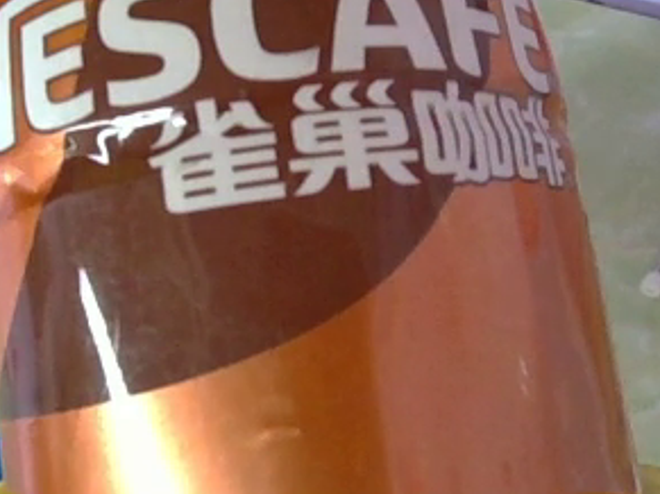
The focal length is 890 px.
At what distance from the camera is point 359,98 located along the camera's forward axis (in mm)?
63

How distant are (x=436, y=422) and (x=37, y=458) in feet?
0.097

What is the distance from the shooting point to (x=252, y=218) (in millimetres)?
61

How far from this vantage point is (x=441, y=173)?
0.065 metres

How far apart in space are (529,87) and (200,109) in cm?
2.9

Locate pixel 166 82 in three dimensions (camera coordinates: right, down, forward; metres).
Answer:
(-0.012, -0.012, 0.063)

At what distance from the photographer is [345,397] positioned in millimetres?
61

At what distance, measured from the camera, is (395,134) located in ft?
0.209

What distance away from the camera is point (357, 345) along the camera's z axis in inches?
2.40

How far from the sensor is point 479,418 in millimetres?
64

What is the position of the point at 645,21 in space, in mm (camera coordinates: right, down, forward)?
(216, -154, 590)

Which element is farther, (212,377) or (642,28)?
(642,28)

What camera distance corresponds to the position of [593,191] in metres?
0.526

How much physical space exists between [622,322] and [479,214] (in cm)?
43.4

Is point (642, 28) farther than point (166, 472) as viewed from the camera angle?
Yes

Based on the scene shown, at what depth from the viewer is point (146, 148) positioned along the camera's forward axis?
0.062m

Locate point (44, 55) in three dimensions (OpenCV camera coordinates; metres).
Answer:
(-0.022, -0.015, 0.066)

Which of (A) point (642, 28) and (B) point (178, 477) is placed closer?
(B) point (178, 477)

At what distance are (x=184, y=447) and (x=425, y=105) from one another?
30mm

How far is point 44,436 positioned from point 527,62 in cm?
4.9
